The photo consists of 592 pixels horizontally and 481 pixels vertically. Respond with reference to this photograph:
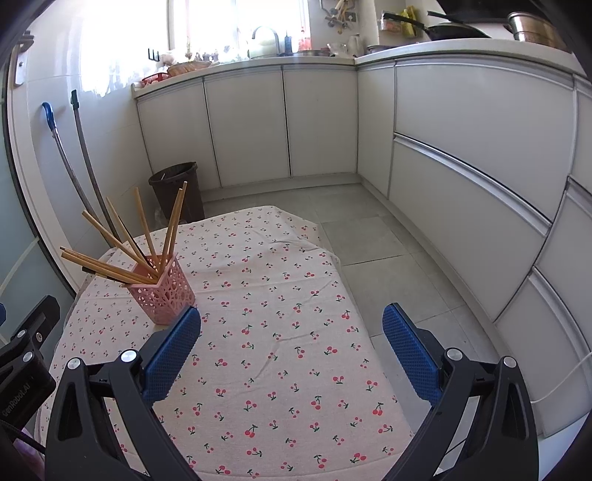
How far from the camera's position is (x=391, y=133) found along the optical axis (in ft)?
2.71

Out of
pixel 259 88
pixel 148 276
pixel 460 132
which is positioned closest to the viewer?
pixel 148 276

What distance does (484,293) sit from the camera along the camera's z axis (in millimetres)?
462

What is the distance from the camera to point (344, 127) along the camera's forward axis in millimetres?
1121

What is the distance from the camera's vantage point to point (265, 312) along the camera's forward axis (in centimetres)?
34.5

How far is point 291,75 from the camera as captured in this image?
0.92 m

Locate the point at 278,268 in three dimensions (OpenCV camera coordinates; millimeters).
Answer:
(-25, 44, 426)

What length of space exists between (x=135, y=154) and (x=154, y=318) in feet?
3.33

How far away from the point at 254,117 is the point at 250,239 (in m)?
0.84

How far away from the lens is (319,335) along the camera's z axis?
305 millimetres

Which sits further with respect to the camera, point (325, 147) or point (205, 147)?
point (325, 147)

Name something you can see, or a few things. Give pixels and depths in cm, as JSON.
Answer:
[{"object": "holder", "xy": [163, 294], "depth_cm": 27.6}]

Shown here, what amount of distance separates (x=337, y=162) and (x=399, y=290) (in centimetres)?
85.6

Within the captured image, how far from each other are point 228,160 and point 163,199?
0.42m

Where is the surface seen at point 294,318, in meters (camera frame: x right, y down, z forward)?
(0.004, 0.112, 0.332)

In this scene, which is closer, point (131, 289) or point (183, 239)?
point (131, 289)

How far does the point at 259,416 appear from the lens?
21.2cm

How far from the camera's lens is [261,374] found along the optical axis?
0.26m
